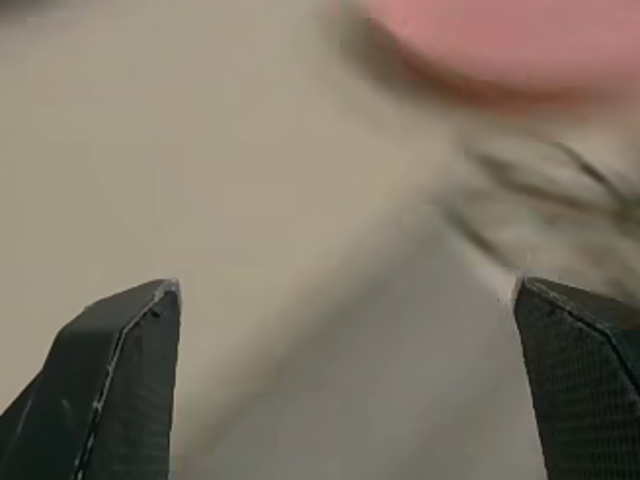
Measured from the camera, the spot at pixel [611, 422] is 0.076 m away.
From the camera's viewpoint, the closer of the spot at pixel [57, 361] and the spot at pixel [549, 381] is the spot at pixel [57, 361].
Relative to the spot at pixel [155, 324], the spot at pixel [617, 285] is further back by 0.191 m.
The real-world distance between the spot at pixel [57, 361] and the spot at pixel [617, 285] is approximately 0.246 m.
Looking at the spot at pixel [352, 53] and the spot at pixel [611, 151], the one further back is the spot at pixel [352, 53].
